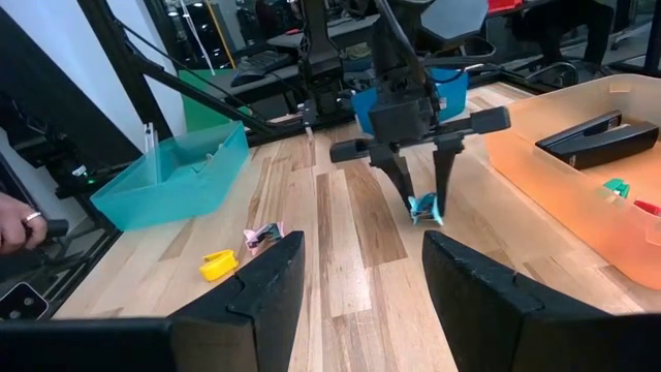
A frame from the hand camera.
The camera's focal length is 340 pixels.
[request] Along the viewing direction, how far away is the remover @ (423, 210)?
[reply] About 36.5cm.
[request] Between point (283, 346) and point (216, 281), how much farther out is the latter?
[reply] About 28.4cm.
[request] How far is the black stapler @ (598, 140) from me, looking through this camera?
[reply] About 36.4cm.
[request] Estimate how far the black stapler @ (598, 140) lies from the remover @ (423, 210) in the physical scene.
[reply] About 20.8cm.
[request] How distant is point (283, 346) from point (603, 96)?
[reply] About 50.5cm.
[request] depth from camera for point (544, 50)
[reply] About 265.6cm.
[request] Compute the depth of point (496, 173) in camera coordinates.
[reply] About 40.9cm.
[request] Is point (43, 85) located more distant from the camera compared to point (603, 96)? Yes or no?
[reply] Yes.
